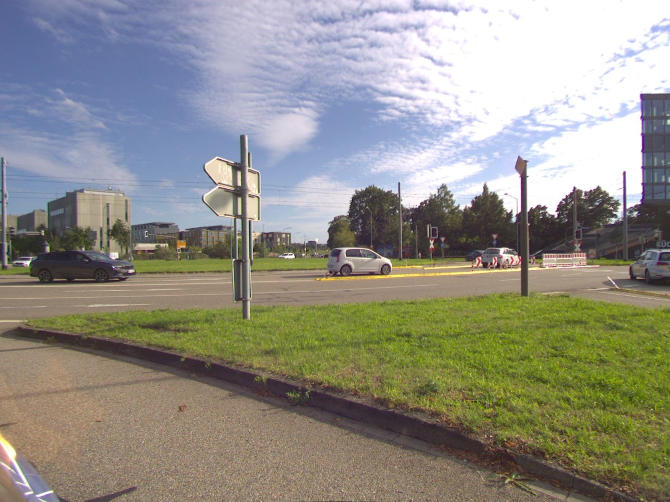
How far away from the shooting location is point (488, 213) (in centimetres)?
6563

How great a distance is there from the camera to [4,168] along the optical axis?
33164 mm

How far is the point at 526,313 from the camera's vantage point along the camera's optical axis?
26.6 ft

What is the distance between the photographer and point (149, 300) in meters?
12.5

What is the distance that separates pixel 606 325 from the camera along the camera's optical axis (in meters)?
6.77

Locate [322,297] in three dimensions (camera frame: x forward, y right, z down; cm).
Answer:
(1332, -38, 143)

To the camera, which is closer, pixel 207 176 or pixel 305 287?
pixel 207 176

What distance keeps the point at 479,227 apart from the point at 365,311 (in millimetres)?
62610

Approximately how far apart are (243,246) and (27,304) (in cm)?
863

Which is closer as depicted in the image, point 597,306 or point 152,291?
point 597,306

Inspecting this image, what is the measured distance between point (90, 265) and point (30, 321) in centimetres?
1218

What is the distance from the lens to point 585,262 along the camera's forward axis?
34.5 meters

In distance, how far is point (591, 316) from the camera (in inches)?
298

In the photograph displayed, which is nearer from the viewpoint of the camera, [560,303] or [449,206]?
[560,303]

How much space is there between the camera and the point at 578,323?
7101 millimetres

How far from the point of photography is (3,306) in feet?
38.8

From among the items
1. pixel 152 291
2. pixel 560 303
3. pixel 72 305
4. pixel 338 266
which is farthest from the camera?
pixel 338 266

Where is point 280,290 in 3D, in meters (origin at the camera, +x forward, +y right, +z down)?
(15.25, -1.97, 1.39)

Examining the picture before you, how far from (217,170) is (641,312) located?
819 centimetres

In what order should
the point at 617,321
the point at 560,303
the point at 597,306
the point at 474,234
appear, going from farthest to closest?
1. the point at 474,234
2. the point at 560,303
3. the point at 597,306
4. the point at 617,321

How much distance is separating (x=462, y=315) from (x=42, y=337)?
7566 millimetres

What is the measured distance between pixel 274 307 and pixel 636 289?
13219 mm

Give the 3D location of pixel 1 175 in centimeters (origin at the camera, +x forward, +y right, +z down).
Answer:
(3299, -2599, -570)
